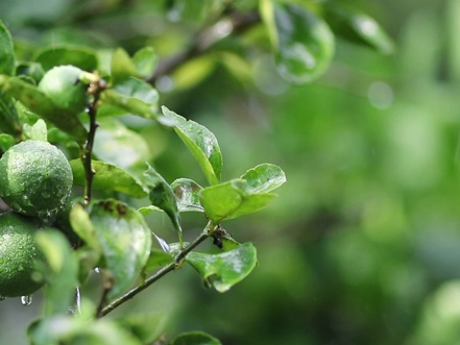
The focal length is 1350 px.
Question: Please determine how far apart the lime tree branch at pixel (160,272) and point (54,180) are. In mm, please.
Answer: That's roughly 67 mm.

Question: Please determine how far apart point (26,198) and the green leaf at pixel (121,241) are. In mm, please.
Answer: That's roughly 75 mm.

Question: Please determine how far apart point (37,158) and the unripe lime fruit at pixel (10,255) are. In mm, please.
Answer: That's roughly 48 mm.

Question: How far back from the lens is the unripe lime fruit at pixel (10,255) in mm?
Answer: Close to 647 mm.

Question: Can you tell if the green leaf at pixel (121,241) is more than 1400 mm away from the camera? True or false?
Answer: false

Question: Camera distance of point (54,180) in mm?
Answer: Its depth is about 647 mm.

